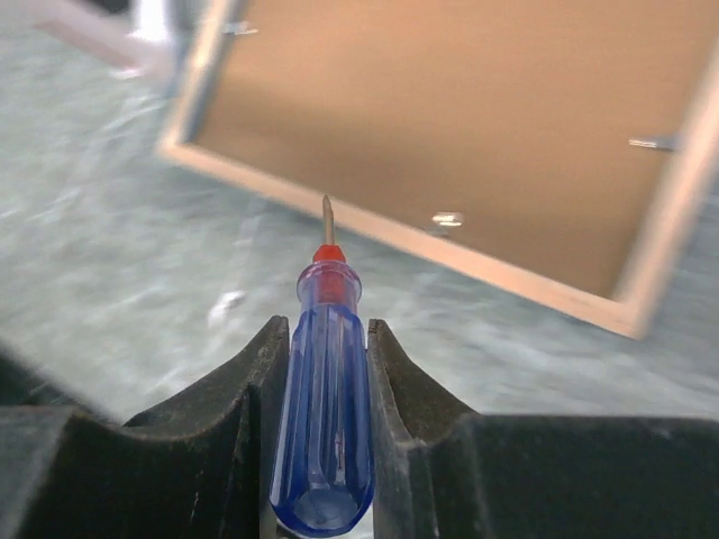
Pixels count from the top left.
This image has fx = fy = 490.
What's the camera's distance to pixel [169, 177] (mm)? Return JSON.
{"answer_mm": 380}
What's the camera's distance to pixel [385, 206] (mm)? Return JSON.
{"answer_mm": 313}
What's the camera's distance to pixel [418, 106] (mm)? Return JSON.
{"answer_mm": 310}
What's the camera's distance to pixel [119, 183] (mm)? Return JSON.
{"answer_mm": 396}
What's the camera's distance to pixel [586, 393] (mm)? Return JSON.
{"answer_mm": 277}
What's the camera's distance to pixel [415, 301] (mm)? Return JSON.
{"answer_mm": 312}
